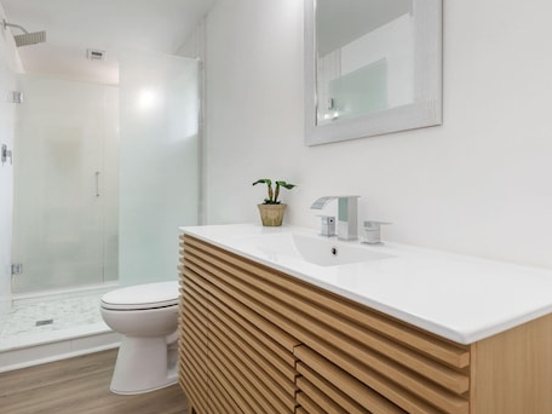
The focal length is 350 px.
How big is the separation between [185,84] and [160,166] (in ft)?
2.17

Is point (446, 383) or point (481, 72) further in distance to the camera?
point (481, 72)

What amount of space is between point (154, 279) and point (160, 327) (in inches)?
24.2

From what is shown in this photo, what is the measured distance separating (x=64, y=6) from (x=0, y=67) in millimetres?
687

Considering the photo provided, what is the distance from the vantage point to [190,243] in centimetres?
145

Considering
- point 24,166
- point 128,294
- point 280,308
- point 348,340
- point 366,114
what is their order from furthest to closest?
point 24,166 > point 128,294 > point 366,114 > point 280,308 > point 348,340

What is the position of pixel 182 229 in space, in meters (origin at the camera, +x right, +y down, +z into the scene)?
(-0.42, 0.10, 1.54)

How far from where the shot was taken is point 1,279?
107 inches

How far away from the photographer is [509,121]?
0.91m

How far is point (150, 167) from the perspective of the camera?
2.39 m

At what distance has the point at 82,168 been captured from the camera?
11.8 feet

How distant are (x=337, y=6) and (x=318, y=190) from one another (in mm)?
750

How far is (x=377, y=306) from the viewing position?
60 centimetres

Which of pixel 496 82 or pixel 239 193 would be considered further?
pixel 239 193

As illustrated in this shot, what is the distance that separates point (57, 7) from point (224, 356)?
265cm

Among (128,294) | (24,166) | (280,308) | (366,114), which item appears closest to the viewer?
(280,308)

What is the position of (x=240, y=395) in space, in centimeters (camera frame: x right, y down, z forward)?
(-11, 57, 108)

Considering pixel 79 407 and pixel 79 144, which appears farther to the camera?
pixel 79 144

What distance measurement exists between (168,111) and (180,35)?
88 centimetres

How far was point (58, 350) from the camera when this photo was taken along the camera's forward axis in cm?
216

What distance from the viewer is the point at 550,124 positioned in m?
0.83

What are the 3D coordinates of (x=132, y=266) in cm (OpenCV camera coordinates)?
(-98, 40, 233)

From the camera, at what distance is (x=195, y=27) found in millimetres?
2744
